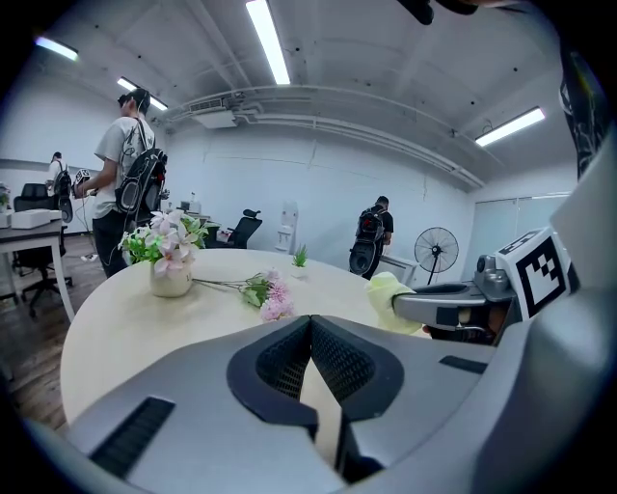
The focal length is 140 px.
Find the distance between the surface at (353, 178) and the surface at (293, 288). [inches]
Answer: Approximately 116.0 in.
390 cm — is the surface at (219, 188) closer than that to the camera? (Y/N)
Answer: Y.
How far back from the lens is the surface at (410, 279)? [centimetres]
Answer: Approximately 208.1 cm.
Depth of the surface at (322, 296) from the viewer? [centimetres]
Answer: Approximately 46.4 cm.
